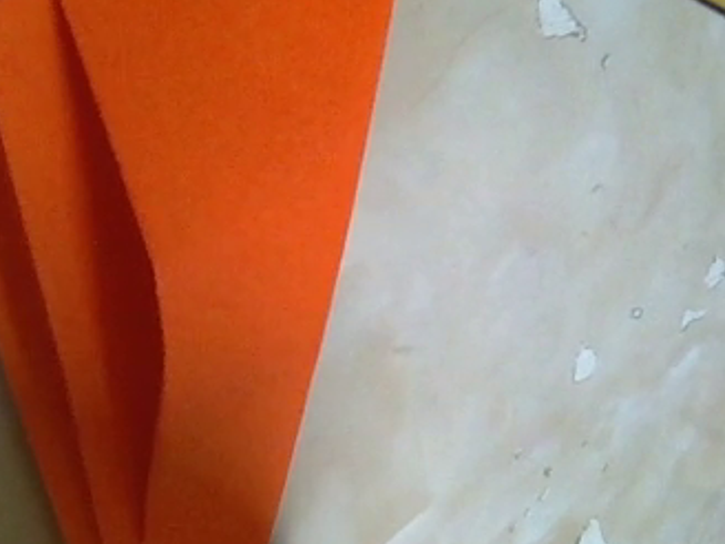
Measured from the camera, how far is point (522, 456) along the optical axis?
0.420 feet

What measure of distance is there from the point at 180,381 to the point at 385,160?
0.03 metres

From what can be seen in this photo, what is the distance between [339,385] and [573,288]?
0.157ft

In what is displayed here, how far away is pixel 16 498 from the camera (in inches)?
2.56

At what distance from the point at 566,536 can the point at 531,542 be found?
0.043 ft

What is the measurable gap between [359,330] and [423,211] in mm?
15

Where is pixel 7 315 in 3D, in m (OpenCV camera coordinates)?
(-0.025, 0.003, 0.060)

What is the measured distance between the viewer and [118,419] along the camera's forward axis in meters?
0.07

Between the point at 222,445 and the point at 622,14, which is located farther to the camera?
the point at 622,14

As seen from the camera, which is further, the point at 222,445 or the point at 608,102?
the point at 608,102

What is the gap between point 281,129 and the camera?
0.07 m

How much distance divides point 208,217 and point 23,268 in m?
0.01

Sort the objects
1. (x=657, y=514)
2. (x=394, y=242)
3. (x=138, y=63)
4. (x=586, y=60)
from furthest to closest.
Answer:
(x=657, y=514)
(x=586, y=60)
(x=394, y=242)
(x=138, y=63)

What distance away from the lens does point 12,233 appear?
0.192ft

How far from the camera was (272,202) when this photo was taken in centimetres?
7.2

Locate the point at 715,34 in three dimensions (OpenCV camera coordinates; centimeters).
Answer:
(5.4, -3.6, 13.9)

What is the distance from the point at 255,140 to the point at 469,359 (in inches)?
2.00

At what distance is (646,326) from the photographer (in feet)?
0.49

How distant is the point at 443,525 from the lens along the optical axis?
11.6 centimetres

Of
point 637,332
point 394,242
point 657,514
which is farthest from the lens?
point 657,514

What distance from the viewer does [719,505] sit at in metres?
0.21

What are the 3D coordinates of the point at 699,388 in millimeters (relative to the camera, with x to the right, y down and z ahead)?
(67, 23, 178)
